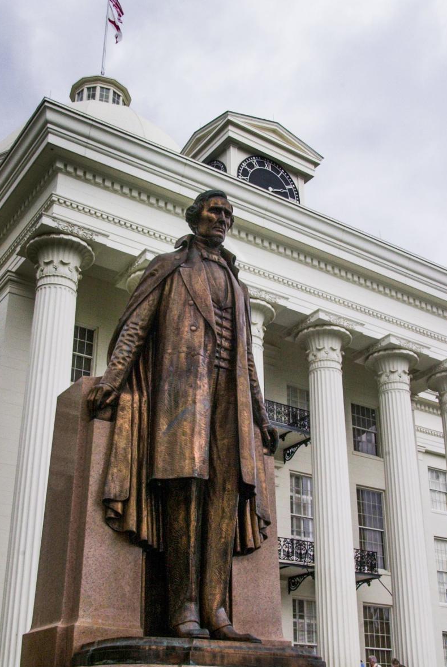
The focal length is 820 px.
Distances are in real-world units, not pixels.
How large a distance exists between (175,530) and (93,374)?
57.7 feet

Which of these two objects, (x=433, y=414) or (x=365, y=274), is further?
(x=433, y=414)

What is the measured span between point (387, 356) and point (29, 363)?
11665mm

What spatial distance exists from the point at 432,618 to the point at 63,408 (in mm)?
21320

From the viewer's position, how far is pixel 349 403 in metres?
29.1

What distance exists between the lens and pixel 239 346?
18.2 feet

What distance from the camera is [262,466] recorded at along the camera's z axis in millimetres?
5691

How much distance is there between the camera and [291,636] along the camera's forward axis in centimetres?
2437

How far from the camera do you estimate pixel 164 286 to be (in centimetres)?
566

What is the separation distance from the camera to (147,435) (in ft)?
17.1

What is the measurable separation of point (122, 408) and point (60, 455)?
604 millimetres

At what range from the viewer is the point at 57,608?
4907 millimetres

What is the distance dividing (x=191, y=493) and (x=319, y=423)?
18.6 metres

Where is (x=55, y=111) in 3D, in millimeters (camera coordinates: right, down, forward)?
(-4060, -5368, 20061)

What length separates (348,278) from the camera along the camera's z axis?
84.8 ft

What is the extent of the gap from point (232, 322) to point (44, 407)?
43.2 feet

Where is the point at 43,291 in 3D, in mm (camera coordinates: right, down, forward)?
(-4204, -985, 19332)

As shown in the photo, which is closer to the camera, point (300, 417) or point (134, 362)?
point (134, 362)

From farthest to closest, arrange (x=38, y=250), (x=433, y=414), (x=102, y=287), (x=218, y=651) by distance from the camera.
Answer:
1. (x=433, y=414)
2. (x=102, y=287)
3. (x=38, y=250)
4. (x=218, y=651)

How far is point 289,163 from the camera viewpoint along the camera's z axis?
2890cm

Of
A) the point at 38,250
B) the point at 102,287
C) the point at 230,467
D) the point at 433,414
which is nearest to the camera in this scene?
the point at 230,467

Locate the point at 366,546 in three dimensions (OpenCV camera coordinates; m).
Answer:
(4.77, 7.13, 27.25)

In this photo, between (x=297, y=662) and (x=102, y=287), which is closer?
(x=297, y=662)
